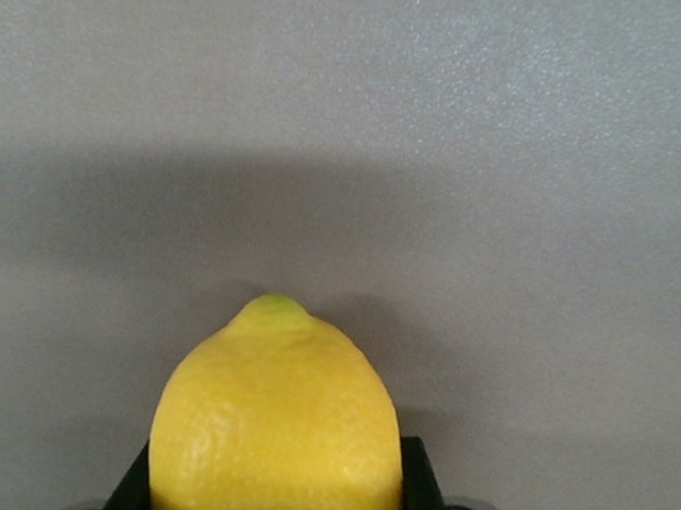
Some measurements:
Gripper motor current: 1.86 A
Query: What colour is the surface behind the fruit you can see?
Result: The surface is a dull grey.
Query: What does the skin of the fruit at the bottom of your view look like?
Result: Its skin is slightly bumpy and dimpled, with a soft shine.
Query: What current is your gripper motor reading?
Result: My gripper motor current reads 1.86 A.
Query: Range to the lemon @ (274,460)? Answer in a sentence.
Result: Its depth is about 12.2 centimeters.
Query: Estimate the camera's range to the spot at (214,118). Tell me briefly.
Result: Approximately 15.9 centimeters.
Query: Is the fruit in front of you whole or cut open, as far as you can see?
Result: Whole, as far as visible
